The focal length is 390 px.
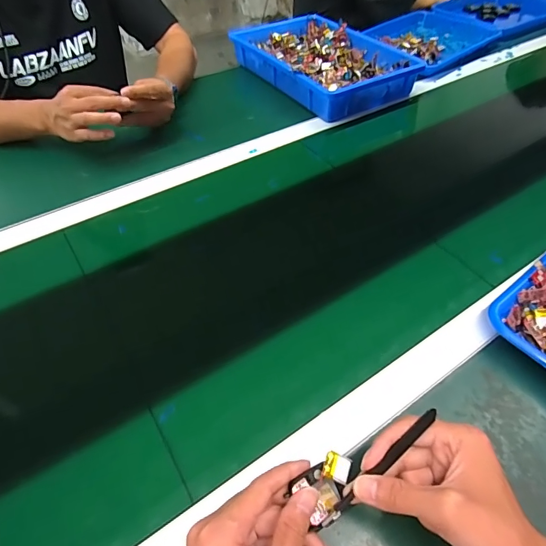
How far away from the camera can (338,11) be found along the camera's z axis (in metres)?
1.145

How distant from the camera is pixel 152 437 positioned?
364 millimetres

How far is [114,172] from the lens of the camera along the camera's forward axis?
63.4cm

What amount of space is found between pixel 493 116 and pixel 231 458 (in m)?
1.685

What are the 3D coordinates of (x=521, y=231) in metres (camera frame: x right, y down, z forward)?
(0.349, -0.059, 0.550)

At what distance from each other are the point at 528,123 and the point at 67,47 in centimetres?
155.4

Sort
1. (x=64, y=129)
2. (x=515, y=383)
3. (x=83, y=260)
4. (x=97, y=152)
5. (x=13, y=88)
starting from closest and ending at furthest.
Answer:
1. (x=515, y=383)
2. (x=83, y=260)
3. (x=64, y=129)
4. (x=97, y=152)
5. (x=13, y=88)

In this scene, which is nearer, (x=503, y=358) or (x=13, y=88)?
(x=503, y=358)

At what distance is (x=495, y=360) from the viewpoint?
0.408m

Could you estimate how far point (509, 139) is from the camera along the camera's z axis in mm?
1553

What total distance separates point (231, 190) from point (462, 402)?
1.299 ft

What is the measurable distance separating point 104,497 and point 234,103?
67.1 centimetres

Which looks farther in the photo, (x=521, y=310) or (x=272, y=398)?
(x=521, y=310)

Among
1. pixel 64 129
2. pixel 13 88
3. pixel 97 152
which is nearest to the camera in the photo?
pixel 64 129

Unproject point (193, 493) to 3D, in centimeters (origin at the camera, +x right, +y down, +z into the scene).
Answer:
(-6.8, 18.8, 33.7)

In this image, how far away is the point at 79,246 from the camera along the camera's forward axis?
0.519 meters

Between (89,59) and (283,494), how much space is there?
2.920 ft

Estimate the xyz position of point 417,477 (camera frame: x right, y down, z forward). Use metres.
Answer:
(0.111, 0.157, 0.303)

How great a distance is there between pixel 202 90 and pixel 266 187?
35.7cm

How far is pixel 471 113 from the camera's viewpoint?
1.588 metres

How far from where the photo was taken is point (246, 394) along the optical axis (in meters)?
0.398

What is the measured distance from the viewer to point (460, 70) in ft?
2.798

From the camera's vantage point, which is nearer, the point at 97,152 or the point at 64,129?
the point at 64,129
